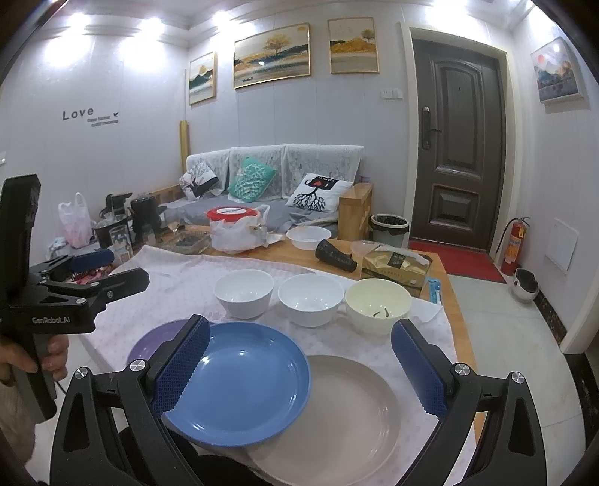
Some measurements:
How far does the camera sit from the beige plate?
=> It's 9.2in away.
Point to any bag, then give the depth in inches.
=> (235, 226), 25.0in
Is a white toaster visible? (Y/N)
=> N.
Has the point at (289, 366) got more than 5in of space between it and the camera? (Y/N)
=> Y.
Locate a blue plate with one point.
=> (239, 385)
